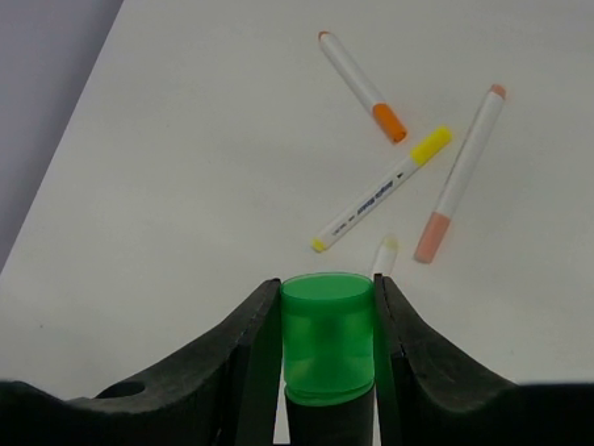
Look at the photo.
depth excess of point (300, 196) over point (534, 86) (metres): 0.074
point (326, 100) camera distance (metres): 0.404
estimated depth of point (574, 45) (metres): 0.310
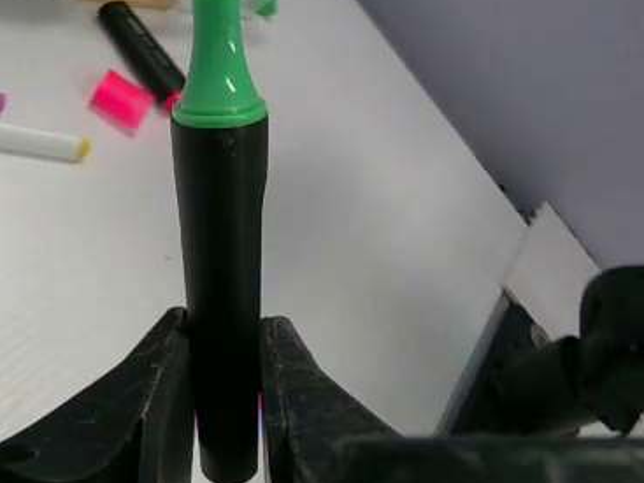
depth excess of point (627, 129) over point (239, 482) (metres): 0.548
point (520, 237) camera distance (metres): 0.690
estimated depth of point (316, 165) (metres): 0.508
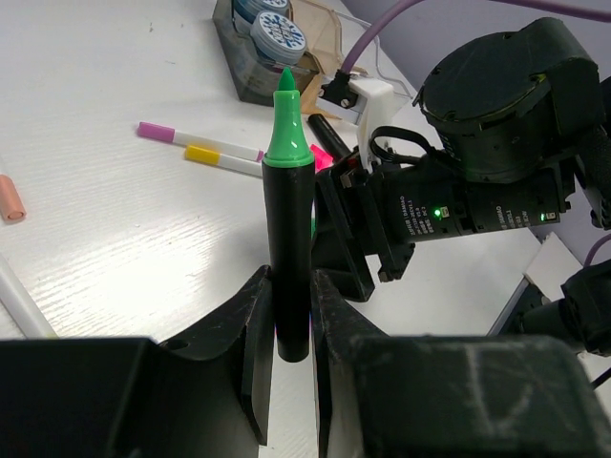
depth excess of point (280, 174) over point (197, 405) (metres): 0.068
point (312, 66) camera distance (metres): 0.425
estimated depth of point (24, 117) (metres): 0.289
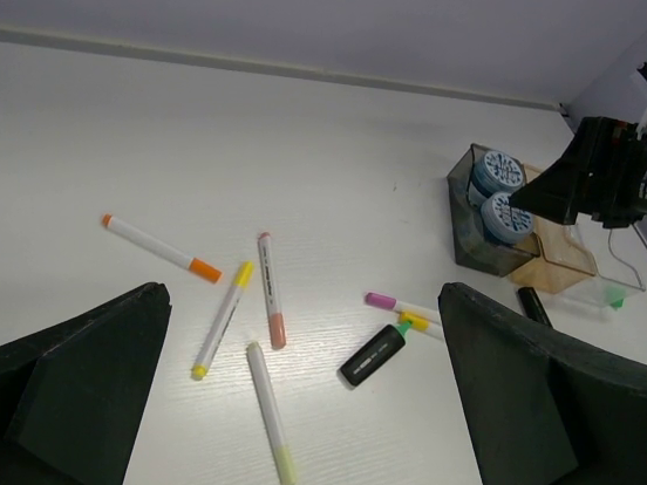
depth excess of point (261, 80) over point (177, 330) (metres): 0.219
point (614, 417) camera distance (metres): 0.062
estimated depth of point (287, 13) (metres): 0.616
